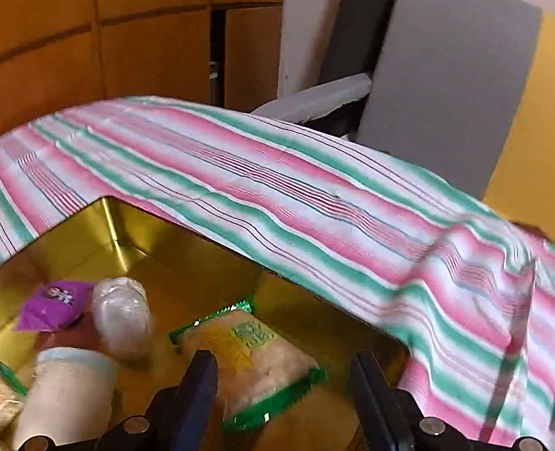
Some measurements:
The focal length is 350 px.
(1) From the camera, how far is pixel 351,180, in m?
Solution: Estimated at 0.389 m.
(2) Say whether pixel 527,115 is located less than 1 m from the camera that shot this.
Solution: yes
